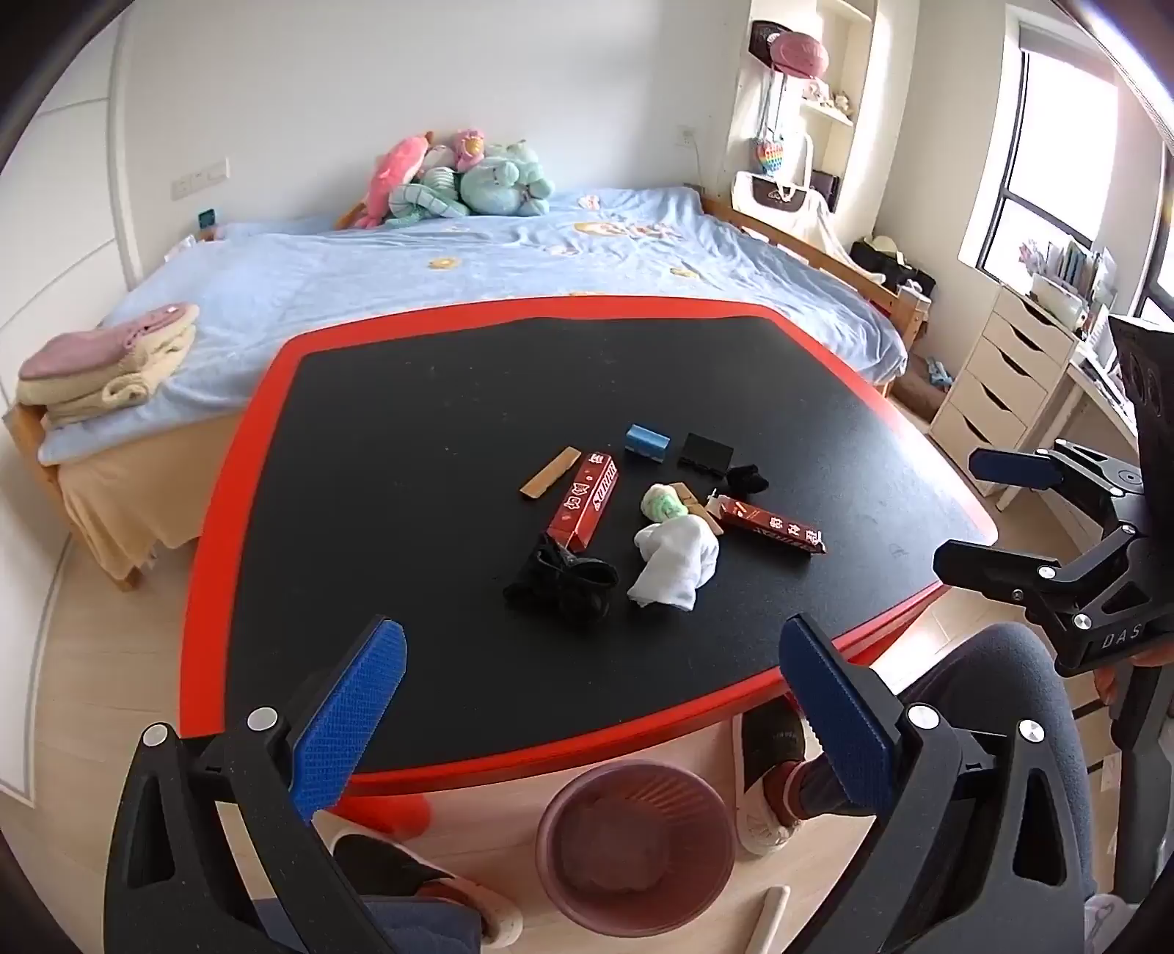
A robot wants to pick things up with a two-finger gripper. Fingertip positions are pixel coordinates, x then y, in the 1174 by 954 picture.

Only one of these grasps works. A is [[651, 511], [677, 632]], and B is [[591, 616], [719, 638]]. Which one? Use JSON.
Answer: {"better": "A", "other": "slips"}

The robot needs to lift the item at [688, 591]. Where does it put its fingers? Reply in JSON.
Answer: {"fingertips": [[621, 551], [713, 589]]}

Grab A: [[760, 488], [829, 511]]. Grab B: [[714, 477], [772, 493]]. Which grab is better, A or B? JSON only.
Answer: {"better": "B", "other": "finger_hits_object"}

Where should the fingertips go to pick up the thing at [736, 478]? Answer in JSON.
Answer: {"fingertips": [[706, 473], [780, 499]]}

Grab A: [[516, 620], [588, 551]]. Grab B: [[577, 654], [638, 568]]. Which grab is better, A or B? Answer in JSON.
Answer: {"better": "A", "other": "blocked"}

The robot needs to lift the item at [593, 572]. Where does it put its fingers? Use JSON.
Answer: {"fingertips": [[547, 634], [588, 556]]}

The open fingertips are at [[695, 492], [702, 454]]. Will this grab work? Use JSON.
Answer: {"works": false, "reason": "misses"}

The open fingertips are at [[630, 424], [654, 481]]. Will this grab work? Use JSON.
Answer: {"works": true}

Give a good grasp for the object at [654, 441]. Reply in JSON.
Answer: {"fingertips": [[604, 440], [686, 466]]}

